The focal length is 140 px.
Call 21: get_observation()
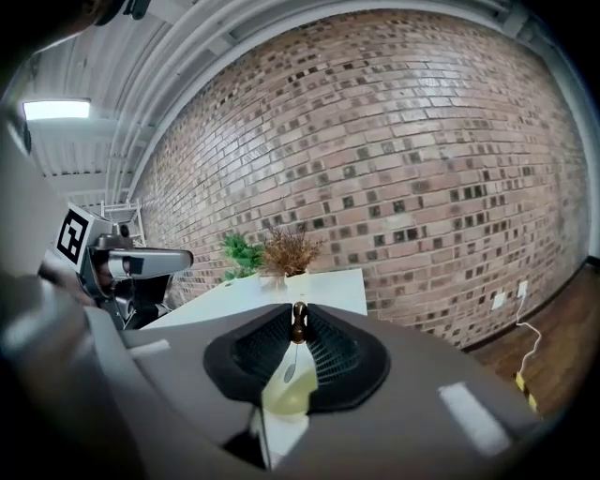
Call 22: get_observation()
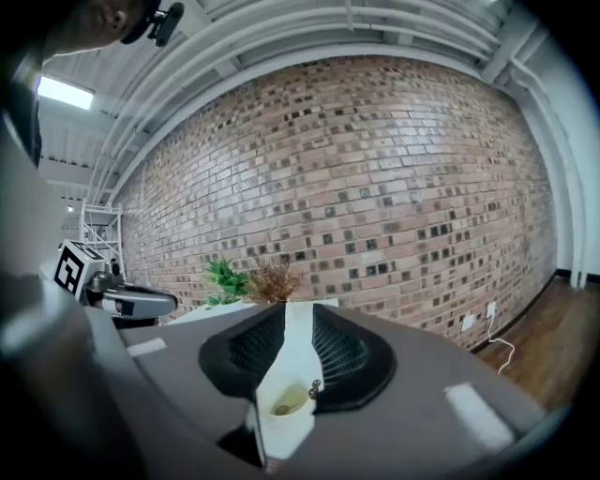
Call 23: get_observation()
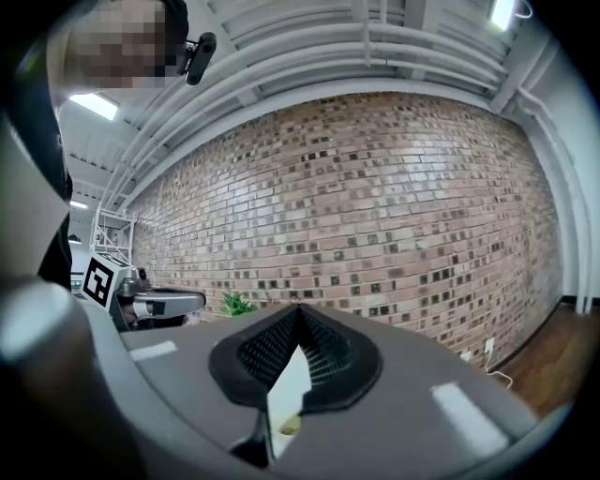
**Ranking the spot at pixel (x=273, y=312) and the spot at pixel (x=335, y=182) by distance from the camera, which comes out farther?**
the spot at pixel (x=335, y=182)

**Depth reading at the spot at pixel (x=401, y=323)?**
around 550 millimetres

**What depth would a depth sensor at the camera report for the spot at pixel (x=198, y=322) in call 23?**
around 847 millimetres

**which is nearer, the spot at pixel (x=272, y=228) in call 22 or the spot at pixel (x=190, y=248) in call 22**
the spot at pixel (x=272, y=228) in call 22

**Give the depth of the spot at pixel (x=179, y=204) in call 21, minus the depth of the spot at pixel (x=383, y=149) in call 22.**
384 millimetres

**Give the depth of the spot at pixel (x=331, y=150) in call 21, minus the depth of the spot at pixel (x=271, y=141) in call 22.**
-165 millimetres

